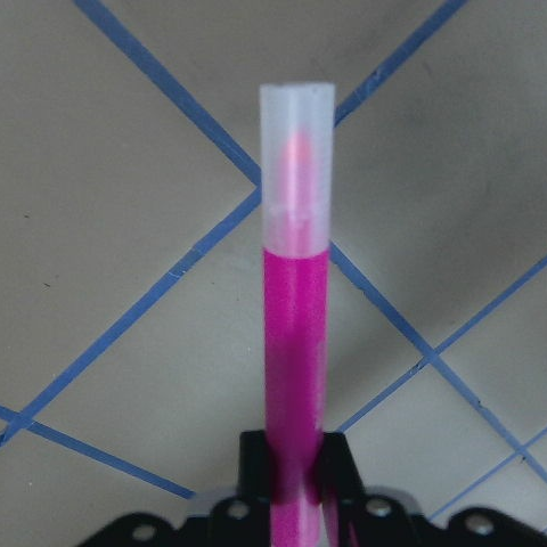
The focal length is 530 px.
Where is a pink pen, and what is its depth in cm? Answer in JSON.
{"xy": [298, 111], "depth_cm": 11.3}
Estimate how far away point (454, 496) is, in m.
0.61
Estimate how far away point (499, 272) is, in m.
0.44
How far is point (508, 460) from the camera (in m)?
0.61
